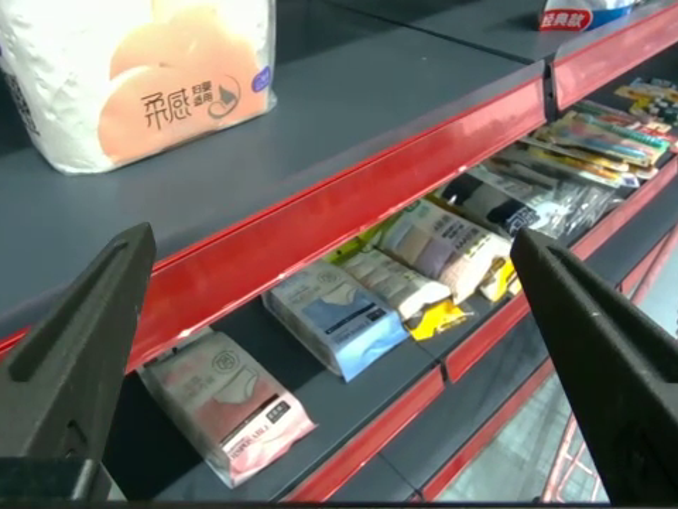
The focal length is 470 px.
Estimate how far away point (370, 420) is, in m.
0.618
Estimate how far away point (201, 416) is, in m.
0.587
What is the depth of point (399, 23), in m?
0.479
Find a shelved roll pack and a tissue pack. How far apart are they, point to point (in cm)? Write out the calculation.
Shelved roll pack: pixel (137, 75), depth: about 25.1 cm
Tissue pack: pixel (335, 316), depth: about 68.3 cm
Difference across the image: about 23.0 cm
Depth difference = 68.3 - 25.1 = 43.2 cm
Total distance = sqrt(difference across the image^2 + depth difference^2) = sqrt(23.0^2 + 43.2^2) = 48.9 cm
